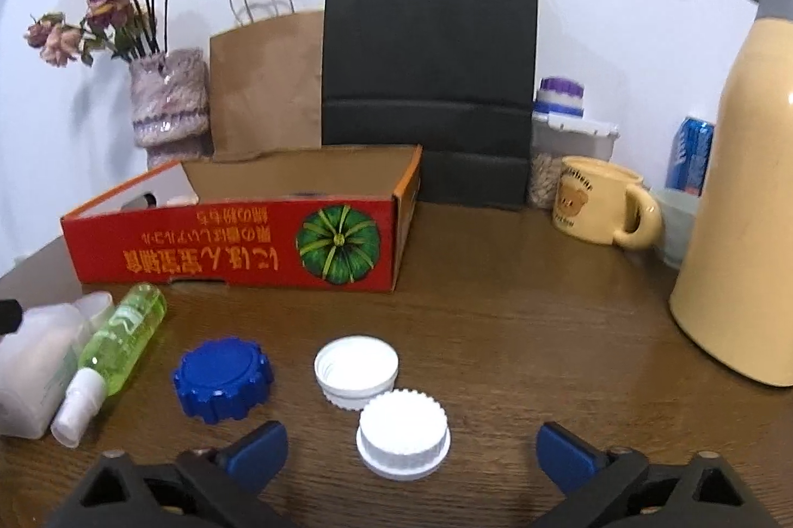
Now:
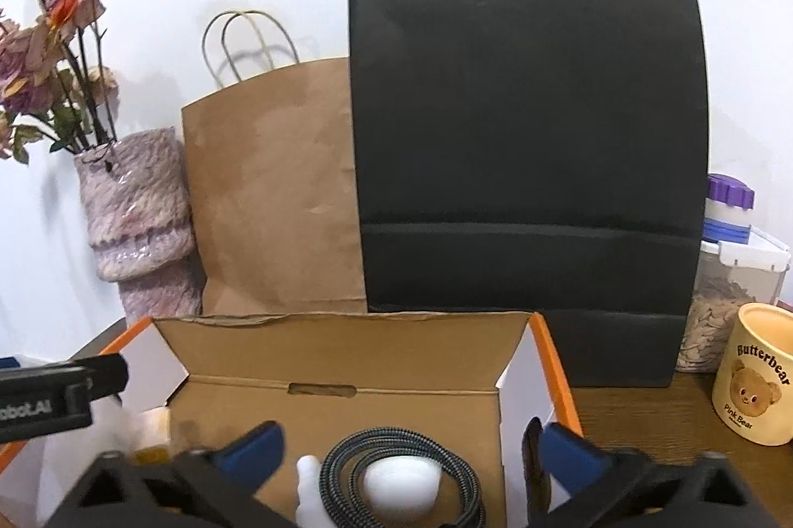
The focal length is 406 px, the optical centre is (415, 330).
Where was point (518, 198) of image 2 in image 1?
[412, 86]
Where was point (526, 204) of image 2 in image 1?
[416, 89]
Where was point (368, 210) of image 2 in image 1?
[327, 93]
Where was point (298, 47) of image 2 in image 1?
[294, 2]
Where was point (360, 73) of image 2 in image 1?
[329, 18]
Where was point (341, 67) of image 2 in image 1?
[320, 16]
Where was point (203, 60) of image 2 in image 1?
[229, 7]
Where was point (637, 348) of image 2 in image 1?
[492, 180]
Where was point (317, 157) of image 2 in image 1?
[300, 68]
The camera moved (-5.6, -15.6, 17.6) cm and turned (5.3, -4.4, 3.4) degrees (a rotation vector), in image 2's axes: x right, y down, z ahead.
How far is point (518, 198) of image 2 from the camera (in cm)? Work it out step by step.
Match in image 1: (412, 86)
Lens distortion: too large to triangulate
Depth by eye ~ 25.7 cm
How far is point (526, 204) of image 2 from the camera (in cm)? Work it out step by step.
Match in image 1: (416, 89)
Lens distortion: too large to triangulate
Depth by eye ~ 25.7 cm
